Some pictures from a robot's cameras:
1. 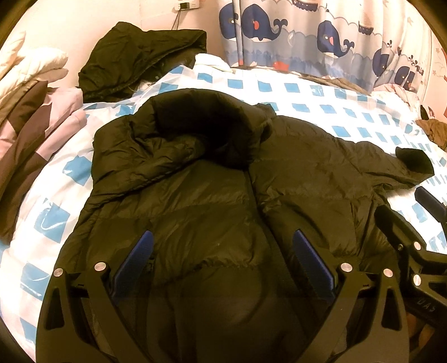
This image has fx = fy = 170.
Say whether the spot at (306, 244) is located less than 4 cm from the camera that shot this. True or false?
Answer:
False.
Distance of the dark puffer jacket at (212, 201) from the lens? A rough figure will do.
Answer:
Looks like 23 cm.
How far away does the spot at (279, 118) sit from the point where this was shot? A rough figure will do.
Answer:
Roughly 40 cm.
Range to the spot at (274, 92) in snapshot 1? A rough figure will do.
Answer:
54 cm from the camera.
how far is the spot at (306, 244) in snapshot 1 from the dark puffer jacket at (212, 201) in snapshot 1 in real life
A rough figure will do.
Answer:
Close to 15 cm.
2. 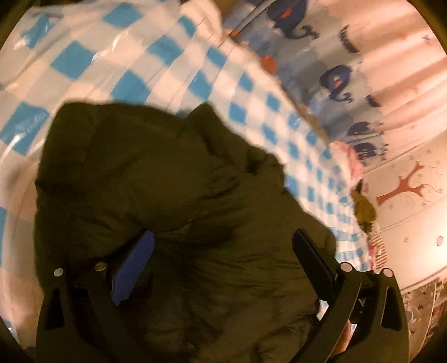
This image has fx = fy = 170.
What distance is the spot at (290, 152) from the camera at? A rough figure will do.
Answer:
Close to 44 cm.
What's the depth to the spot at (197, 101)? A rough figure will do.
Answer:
26 cm from the camera.
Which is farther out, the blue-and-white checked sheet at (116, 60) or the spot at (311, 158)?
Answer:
The spot at (311, 158) is further away.
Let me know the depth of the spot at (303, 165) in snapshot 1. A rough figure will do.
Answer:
28 cm, roughly.
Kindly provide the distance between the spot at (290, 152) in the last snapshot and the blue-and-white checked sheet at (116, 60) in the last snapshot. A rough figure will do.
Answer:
Roughly 44 cm.
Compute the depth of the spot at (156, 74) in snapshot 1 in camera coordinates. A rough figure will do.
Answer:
About 53 cm from the camera.
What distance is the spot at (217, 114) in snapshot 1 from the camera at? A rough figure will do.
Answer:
Close to 21 cm.
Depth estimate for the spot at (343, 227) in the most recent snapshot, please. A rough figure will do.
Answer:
The camera is 66 cm from the spot at (343, 227) in the most recent snapshot.
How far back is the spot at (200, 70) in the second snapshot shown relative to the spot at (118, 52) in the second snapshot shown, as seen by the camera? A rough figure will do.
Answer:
Roughly 12 cm farther from the camera.
